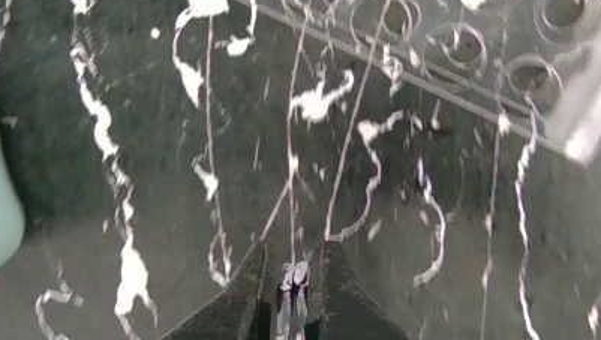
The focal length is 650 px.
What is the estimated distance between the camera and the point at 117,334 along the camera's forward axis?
25.1 centimetres

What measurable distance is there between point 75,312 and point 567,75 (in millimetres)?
197

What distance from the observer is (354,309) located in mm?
99

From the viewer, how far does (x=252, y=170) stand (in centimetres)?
21.2

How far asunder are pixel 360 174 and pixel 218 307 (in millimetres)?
107

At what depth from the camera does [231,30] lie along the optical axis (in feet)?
0.658

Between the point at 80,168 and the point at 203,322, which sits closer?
the point at 203,322

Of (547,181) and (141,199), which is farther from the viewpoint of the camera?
(141,199)

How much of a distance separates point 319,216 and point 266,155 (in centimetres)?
2.6

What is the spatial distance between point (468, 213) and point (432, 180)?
0.048 ft

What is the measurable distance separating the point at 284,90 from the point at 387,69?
0.033 metres

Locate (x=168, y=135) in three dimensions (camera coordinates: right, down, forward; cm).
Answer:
(-4.3, -1.1, 21.8)

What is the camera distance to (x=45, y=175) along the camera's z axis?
240 mm

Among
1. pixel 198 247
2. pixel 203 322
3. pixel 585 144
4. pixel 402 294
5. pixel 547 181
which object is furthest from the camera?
pixel 198 247

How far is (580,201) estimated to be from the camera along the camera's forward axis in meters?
0.180

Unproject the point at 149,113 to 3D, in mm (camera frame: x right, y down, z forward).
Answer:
(-50, -19, 218)

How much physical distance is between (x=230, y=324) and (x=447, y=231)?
0.117 meters

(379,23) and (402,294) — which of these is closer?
(379,23)

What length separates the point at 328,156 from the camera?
202 mm

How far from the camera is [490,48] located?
0.574ft

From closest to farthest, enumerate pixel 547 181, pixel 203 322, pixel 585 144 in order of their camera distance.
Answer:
pixel 203 322, pixel 585 144, pixel 547 181

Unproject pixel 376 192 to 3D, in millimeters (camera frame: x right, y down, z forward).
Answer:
(24, 7, 200)

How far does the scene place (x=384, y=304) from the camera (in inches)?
8.27
